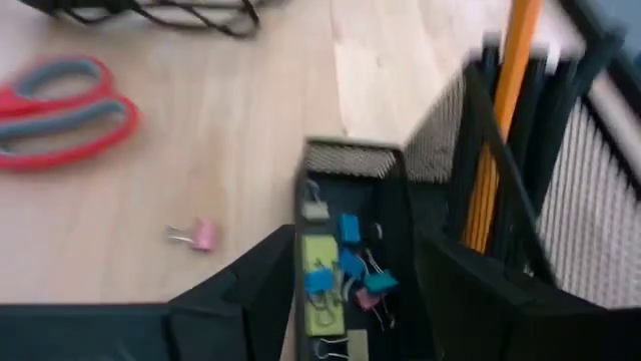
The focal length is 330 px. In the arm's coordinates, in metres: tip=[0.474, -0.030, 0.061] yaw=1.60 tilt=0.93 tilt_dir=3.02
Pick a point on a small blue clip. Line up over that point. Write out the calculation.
Small blue clip: pixel (353, 266)
Going straight down, the gripper lands at: (317, 286)
Gap right in the picture: about 0.019 m
Gap up in the picture: about 0.011 m
Picture right, in the arm's axes = (cos(yaw), sin(yaw)) = (cos(1.60), sin(1.60)) = (-0.029, 1.000)
Picture up, in the arm's axes = (-sin(yaw), cos(yaw)) = (-1.000, -0.029)
Move = gap right * picture right + gap up * picture up = 0.019 * (-0.029, 1.000) + 0.011 * (-1.000, -0.029) = (-0.012, 0.019) m
New position = tip + move = (0.474, -0.030) + (-0.012, 0.019) = (0.462, -0.011) m
Distance to move = sqrt((-0.012)^2 + 0.019^2) = 0.022 m
Lined up already (within 0.02 m)? 0.022 >= 0.02, so no
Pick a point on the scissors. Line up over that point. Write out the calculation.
Scissors: pixel (34, 116)
Going straight down, the gripper lands at: (317, 286)
Gap right in the picture: about -0.150 m
Gap up in the picture: about 0.073 m
Picture right, in the arm's axes = (cos(yaw), sin(yaw)) = (cos(1.60), sin(1.60)) = (-0.029, 1.000)
Picture up, in the arm's axes = (-sin(yaw), cos(yaw)) = (-1.000, -0.029)
Move = gap right * picture right + gap up * picture up = -0.150 * (-0.029, 1.000) + 0.073 * (-1.000, -0.029) = (-0.069, -0.152) m
New position = tip + move = (0.474, -0.030) + (-0.069, -0.152) = (0.405, -0.182) m
Distance to move = sqrt((-0.069)^2 + (-0.152)^2) = 0.167 m
Lined up already (within 0.02 m)? 0.167 >= 0.02, so no
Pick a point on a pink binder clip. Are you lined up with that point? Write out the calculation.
Pink binder clip: pixel (198, 236)
Going straight down, the gripper lands at: (317, 286)
Gap right in the picture: about -0.060 m
Gap up in the picture: about 0.022 m
Picture right, in the arm's axes = (cos(yaw), sin(yaw)) = (cos(1.60), sin(1.60)) = (-0.029, 1.000)
Picture up, in the arm's axes = (-sin(yaw), cos(yaw)) = (-1.000, -0.029)
Move = gap right * picture right + gap up * picture up = -0.060 * (-0.029, 1.000) + 0.022 * (-1.000, -0.029) = (-0.020, -0.061) m
New position = tip + move = (0.474, -0.030) + (-0.020, -0.061) = (0.454, -0.091) m
Distance to move = sqrt((-0.020)^2 + (-0.061)^2) = 0.064 m
Lined up (within 0.02 m)? 0.064 >= 0.02, so no
